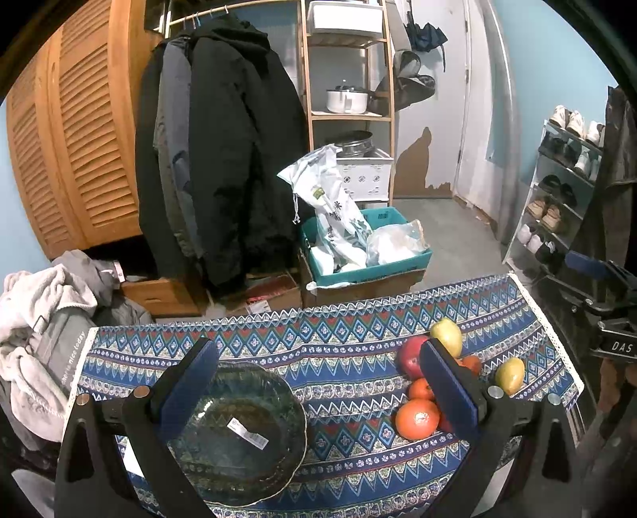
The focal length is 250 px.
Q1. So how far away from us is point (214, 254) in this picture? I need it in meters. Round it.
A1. It's about 0.59 m away.

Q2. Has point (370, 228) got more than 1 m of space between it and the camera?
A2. no

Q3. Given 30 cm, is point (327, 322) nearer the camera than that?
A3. no

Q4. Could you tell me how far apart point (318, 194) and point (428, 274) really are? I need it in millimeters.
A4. They're about 799 mm apart.

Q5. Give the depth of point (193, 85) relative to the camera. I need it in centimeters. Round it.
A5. That's 40 cm.

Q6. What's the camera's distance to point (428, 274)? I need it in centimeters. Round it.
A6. About 113 cm from the camera.

